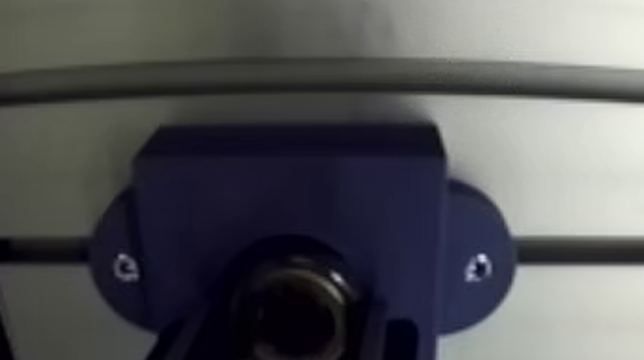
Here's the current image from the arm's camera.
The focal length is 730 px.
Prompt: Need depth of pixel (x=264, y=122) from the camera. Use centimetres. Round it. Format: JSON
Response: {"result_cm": 19}

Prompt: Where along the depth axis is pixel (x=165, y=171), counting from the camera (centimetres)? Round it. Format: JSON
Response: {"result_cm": 17}

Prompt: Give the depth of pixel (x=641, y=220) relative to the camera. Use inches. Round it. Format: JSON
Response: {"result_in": 8}

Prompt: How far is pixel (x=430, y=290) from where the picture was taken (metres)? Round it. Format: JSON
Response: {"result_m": 0.18}

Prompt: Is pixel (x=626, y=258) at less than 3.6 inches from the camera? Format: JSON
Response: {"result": false}

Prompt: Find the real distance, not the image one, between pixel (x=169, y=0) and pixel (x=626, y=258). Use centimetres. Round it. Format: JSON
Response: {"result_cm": 15}

